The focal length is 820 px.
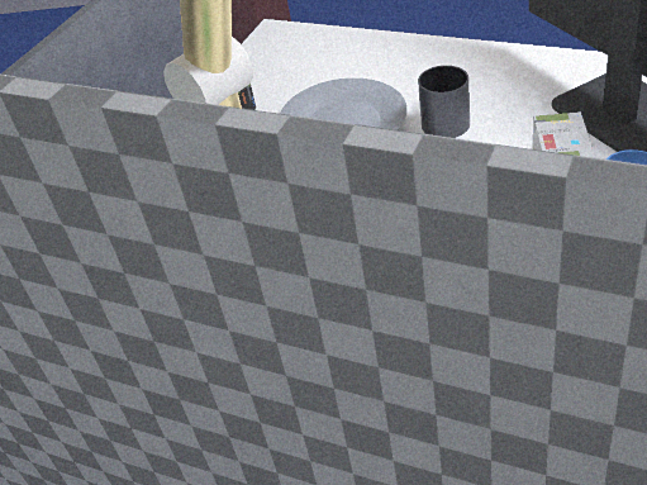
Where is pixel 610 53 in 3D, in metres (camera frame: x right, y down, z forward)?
(0.464, -0.304, 1.299)

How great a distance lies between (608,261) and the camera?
1.513 ft

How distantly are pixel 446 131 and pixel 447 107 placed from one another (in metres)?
0.049

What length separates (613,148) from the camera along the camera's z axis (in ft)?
4.309

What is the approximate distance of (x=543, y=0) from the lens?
1.435 meters

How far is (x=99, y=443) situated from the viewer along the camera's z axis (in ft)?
3.137

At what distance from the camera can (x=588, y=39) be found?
1375mm

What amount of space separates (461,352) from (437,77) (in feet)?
3.006

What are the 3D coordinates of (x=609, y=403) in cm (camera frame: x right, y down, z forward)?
(19.2, 10.8, 54.7)

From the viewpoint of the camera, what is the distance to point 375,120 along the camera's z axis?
1.461 metres

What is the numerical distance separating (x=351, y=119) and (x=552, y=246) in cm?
103.1

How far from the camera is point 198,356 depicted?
72.6 centimetres

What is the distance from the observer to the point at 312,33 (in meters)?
1.726

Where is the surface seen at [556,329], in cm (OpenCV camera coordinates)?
(14.8, 5.5, 51.8)

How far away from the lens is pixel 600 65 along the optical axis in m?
1.496
